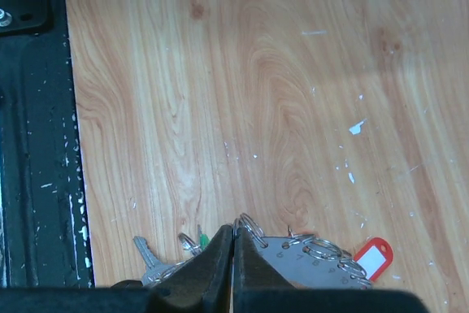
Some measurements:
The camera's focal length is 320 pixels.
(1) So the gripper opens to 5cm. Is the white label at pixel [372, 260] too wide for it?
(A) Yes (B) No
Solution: B
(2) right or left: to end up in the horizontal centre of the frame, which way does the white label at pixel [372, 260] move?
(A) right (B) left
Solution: B
